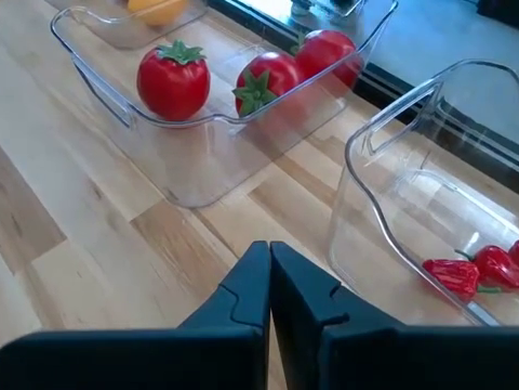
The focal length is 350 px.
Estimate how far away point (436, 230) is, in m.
0.292
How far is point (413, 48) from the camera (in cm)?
45.7
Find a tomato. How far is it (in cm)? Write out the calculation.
Position in the image: (173, 79)
Edge pixels: (136, 80), (209, 80)
Apparent size = 209 − 136 = 73 px
Actual size ≈ 6.6 cm
Depth = focal length × actual size ÷ apparent size = 350 × 6.6 ÷ 73 = 31.6 cm
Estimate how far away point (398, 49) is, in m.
0.453
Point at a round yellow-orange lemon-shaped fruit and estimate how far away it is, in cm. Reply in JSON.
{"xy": [159, 16], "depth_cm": 44.4}
